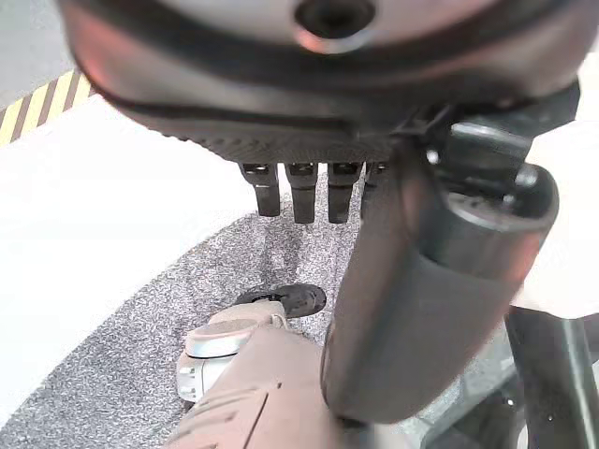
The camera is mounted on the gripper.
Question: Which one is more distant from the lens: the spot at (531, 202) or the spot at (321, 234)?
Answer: the spot at (321, 234)

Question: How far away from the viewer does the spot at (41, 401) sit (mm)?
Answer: 483 mm

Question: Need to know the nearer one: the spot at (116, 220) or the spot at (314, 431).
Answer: the spot at (314, 431)

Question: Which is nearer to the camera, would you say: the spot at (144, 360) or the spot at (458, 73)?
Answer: the spot at (458, 73)

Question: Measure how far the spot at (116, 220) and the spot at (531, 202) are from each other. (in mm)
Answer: 639 mm

